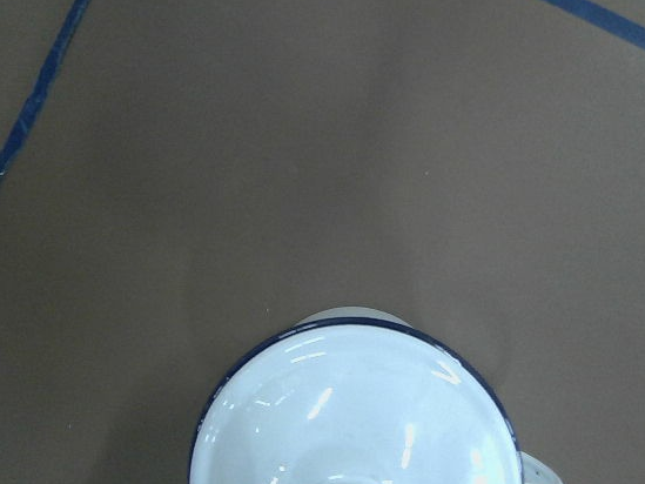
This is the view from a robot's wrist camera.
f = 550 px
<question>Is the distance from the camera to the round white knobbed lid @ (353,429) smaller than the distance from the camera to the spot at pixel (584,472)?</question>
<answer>yes</answer>
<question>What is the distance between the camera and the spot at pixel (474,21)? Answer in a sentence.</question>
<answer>It's 273 millimetres away.</answer>
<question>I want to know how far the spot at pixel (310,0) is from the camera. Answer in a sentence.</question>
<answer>I'd estimate 278 millimetres.</answer>
